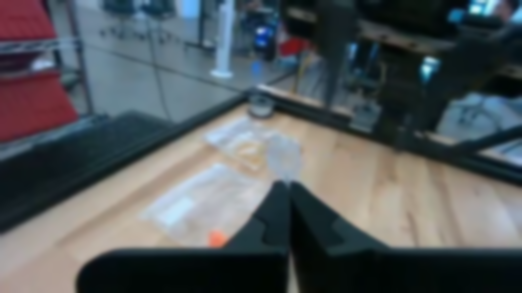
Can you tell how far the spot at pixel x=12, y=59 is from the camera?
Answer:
915 millimetres.
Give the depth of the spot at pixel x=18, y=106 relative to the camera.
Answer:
961 millimetres.
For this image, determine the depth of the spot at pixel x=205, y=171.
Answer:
429 millimetres.
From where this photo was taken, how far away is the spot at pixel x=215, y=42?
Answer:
4332 millimetres.
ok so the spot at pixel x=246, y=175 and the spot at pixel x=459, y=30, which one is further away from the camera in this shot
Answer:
The spot at pixel x=246, y=175.
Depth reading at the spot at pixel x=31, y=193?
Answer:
312 millimetres.
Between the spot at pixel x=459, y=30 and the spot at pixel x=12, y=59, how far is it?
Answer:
1271 millimetres.
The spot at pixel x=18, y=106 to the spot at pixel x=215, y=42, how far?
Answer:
3734 millimetres.
